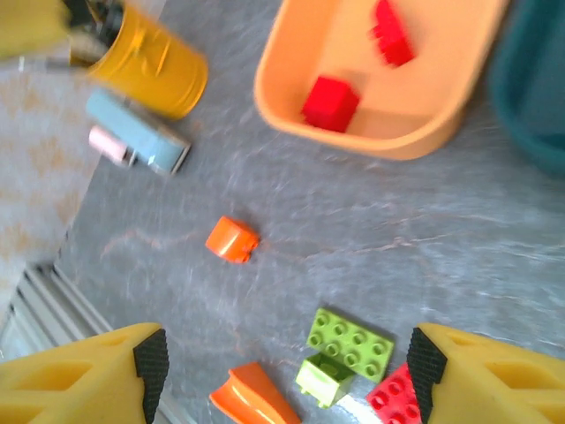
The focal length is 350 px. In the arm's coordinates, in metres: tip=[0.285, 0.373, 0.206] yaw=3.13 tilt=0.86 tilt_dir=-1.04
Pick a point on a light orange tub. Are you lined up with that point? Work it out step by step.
Light orange tub: at (409, 114)
Going straight down, the gripper lands at: (422, 312)
Gap right in the picture ≈ 0.006 m, after correcting for the viewing angle (in raw pixels, the point is left of the landing spot)
Gap up in the picture ≈ 0.154 m
Picture right, in the arm's axes = (cos(yaw), sin(yaw)) = (cos(3.13), sin(3.13)) = (-1.000, 0.012)
Picture up, in the arm's axes = (-sin(yaw), cos(yaw)) = (-0.012, -1.000)
Move = gap right × picture right + gap up × picture up = 0.006 × (-1.000, 0.012) + 0.154 × (-0.012, -1.000) = (-0.008, -0.154) m
Target = tip + move = (0.285, 0.373) + (-0.008, -0.154) = (0.277, 0.219) m
Length of the move = √((-0.008)² + (-0.154)²) = 0.154 m
Lined up (within 0.02 m)? 0.154 ≥ 0.02, so no
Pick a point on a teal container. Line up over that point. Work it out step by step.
Teal container: at (526, 81)
Going straight down, the gripper lands at: (422, 312)
Gap right in the picture ≈ 0.086 m
Gap up in the picture ≈ 0.154 m
Picture right, in the arm's axes = (cos(yaw), sin(yaw)) = (cos(3.13), sin(3.13)) = (-1.000, 0.012)
Picture up, in the arm's axes = (-sin(yaw), cos(yaw)) = (-0.012, -1.000)
Move = gap right × picture right + gap up × picture up = 0.086 × (-1.000, 0.012) + 0.154 × (-0.012, -1.000) = (-0.088, -0.153) m
Target = tip + move = (0.285, 0.373) + (-0.088, -0.153) = (0.197, 0.220) m
Length of the move = √((-0.088)² + (-0.153)²) = 0.177 m
Lined up already (within 0.02 m)? 0.177 ≥ 0.02, so no
